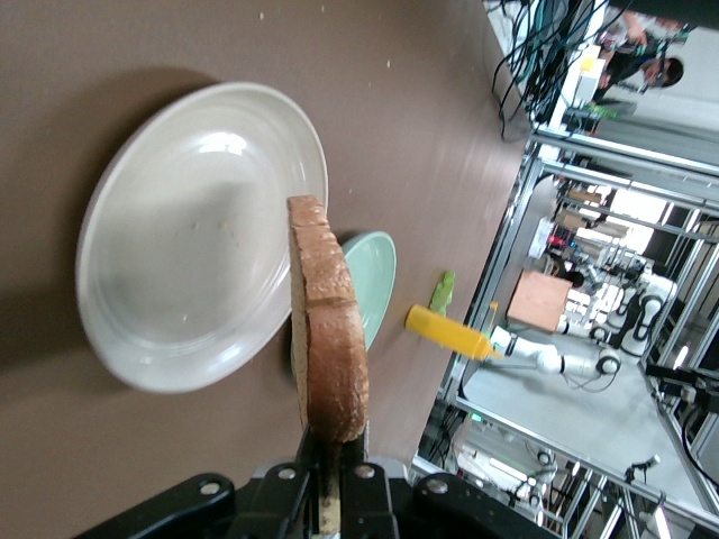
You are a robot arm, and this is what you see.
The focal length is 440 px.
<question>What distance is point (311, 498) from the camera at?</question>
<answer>126 mm.</answer>
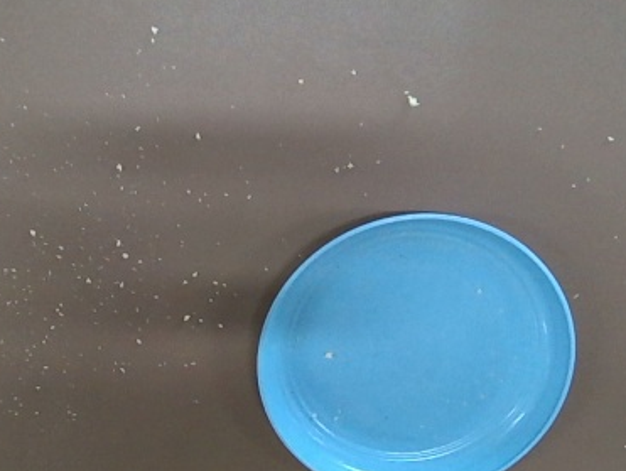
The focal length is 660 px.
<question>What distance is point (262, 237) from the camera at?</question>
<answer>408 mm.</answer>
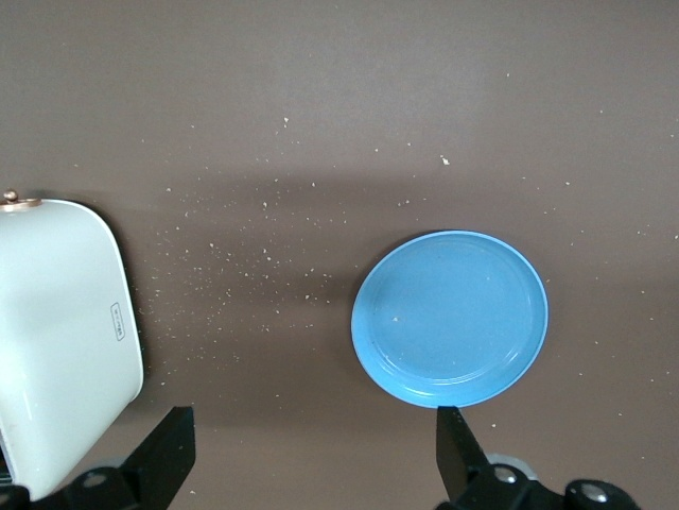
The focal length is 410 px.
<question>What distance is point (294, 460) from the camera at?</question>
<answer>496 mm.</answer>
